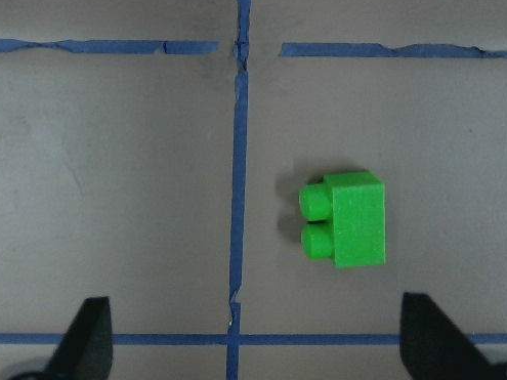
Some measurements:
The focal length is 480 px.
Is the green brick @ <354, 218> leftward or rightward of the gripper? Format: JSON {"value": "right"}
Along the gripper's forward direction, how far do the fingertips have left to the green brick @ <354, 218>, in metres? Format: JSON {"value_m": 0.180}
